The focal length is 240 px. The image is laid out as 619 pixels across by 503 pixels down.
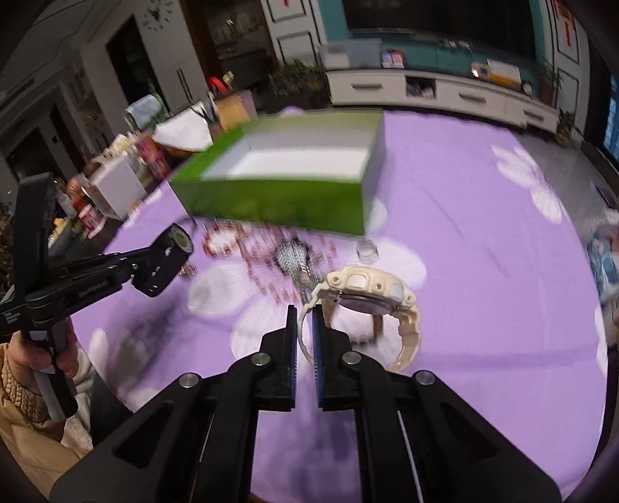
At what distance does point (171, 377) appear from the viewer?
18.5 centimetres

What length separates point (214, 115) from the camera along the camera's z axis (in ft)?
1.71

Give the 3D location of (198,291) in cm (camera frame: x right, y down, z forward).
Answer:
(-12.3, 4.6, 25.1)

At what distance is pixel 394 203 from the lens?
0.28 meters

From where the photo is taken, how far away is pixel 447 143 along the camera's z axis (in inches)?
14.07

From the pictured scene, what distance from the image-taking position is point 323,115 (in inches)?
13.70

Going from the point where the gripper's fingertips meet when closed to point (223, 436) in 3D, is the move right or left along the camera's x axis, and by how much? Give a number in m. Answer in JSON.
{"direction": "left", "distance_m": 0.020}

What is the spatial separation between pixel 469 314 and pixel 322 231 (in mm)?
177

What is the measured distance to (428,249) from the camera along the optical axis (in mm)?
224

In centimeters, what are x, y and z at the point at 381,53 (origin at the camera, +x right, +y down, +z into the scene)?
(56.6, -148.9, 126.4)

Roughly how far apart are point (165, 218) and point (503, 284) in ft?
1.64

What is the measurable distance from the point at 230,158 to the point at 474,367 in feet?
1.56

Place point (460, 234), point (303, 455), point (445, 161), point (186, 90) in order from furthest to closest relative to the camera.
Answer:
point (186, 90)
point (445, 161)
point (460, 234)
point (303, 455)

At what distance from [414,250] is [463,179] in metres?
0.17

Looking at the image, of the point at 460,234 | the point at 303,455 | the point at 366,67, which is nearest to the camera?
the point at 303,455

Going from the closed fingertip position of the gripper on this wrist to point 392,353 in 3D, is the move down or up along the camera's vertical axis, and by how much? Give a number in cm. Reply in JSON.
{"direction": "down", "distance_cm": 4.5}

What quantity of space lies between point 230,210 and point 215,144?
0.16m

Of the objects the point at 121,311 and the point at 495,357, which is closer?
the point at 495,357

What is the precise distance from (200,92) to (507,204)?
304.5 cm

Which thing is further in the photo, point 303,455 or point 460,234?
point 460,234

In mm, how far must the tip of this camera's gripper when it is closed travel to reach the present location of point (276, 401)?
70

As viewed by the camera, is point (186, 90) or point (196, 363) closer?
point (196, 363)

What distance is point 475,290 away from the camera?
0.18m

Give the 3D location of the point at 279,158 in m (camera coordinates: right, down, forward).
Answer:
(-0.049, -0.169, 0.410)

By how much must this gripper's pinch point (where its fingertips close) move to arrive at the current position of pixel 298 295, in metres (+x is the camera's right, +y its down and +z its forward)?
(-0.008, 0.005, 0.094)

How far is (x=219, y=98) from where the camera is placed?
0.42 m

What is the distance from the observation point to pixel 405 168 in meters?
0.32
